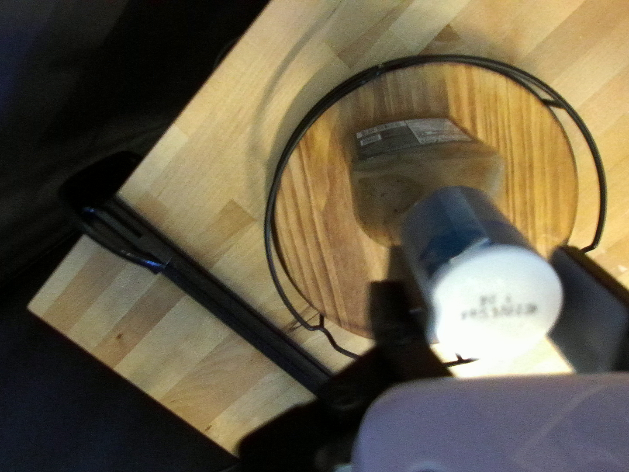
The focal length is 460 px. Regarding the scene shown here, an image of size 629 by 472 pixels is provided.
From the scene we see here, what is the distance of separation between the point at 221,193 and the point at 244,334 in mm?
128

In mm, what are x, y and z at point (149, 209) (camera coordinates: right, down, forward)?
(-141, -23, 386)

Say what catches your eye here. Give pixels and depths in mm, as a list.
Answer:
- bottle (496, 298): 139 mm

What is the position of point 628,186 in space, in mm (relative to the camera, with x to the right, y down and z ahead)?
(246, -38, 370)

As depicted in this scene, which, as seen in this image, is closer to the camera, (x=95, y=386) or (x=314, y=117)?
(x=314, y=117)

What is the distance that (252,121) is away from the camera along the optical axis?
357 millimetres

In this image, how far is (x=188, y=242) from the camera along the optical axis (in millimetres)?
396

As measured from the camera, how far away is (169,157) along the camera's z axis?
370 mm

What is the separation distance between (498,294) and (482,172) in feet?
0.272

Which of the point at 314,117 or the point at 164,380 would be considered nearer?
the point at 314,117

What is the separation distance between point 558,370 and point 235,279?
1.029 feet

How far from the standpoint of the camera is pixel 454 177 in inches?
7.82

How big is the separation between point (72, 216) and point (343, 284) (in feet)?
0.716

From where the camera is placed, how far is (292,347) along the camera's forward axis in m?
0.425

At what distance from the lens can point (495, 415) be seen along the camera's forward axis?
0.244ft

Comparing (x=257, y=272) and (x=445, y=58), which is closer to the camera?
(x=445, y=58)

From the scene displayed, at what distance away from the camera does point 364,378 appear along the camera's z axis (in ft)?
0.353

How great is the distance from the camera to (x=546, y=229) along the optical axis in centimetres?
35.9
